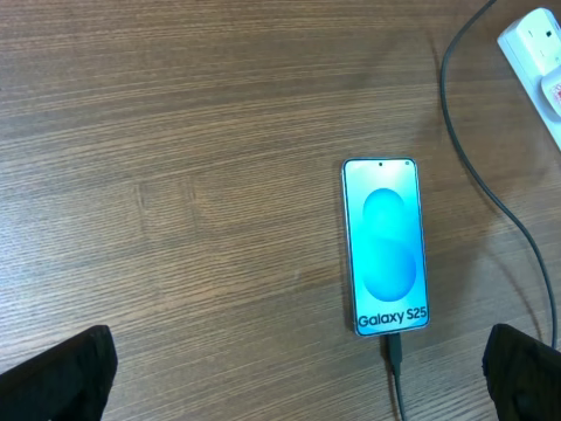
What's the lateral misalignment of the phone at pixel (380,179) relative to the jaws?
A) 6.7cm left
B) 6.7cm right
B) 6.7cm right
depth from camera for the white adapter at pixel (533,42)
A) 51.3cm
B) 36.5cm
B) 36.5cm
To aim at the white adapter at pixel (533,42), must I shift up or down in what my camera sees?
A) down
B) up
B) up
Tell me whether the jaws would still fall short of the phone at pixel (380,179) once pushed 9cm along their axis.
A) Yes
B) No
A) Yes
To grab the white adapter at pixel (533,42), do I steer left or right?
A) right
B) left
A) right
